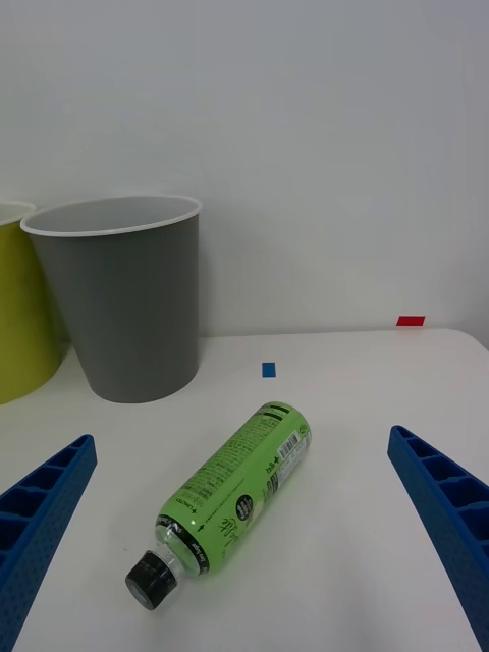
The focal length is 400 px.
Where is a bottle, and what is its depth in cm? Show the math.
Position in the image: (239, 480)
Opposite edges: (142, 606), (289, 405)
Span in the image = sqrt((289 - 142)^2 + (606 - 405)^2) = 249 px
Physical span: about 20.7 cm
Distance = focal length * physical span / span in the image = 400 * 20.7 / 249 = 33.3 cm
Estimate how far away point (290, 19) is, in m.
0.461
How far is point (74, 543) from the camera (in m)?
0.346
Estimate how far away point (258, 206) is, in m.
0.569
